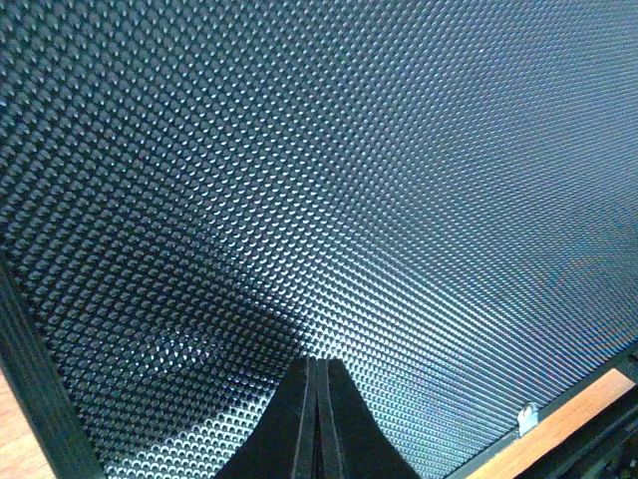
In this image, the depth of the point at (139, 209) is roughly 78 mm.
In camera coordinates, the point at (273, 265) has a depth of 95 mm.
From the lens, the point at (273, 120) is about 86 mm away.
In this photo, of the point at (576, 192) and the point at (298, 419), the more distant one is the point at (576, 192).
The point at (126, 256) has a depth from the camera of 79 mm.
